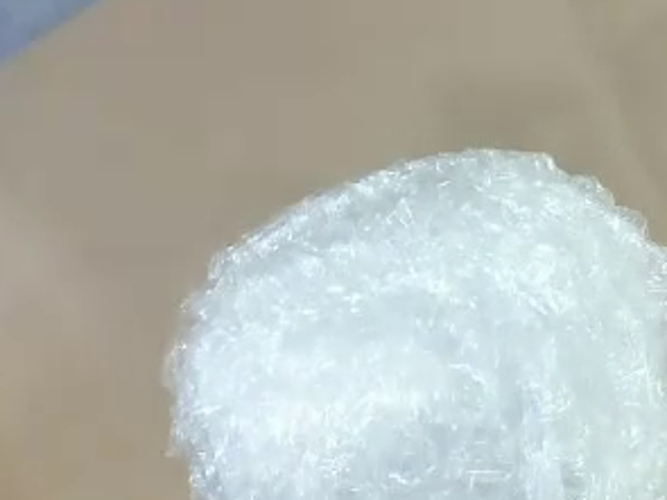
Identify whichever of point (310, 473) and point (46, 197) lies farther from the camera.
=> Point (46, 197)
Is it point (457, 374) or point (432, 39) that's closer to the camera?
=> Point (457, 374)
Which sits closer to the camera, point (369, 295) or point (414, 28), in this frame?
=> Point (369, 295)
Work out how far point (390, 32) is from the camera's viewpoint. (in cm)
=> 49.9 centimetres
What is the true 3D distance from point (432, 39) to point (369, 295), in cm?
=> 40.8 centimetres
